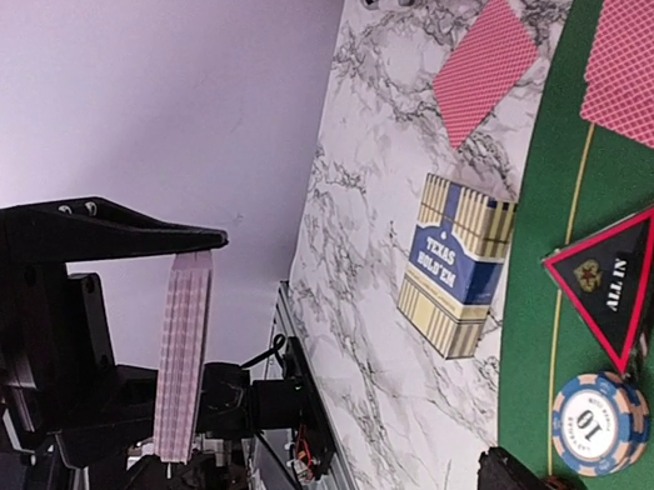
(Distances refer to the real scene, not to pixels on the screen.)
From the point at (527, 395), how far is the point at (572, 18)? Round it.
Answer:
18 cm
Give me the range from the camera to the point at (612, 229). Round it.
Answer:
14 cm
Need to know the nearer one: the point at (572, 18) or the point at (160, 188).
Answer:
The point at (572, 18)
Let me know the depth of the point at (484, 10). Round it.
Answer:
23 cm
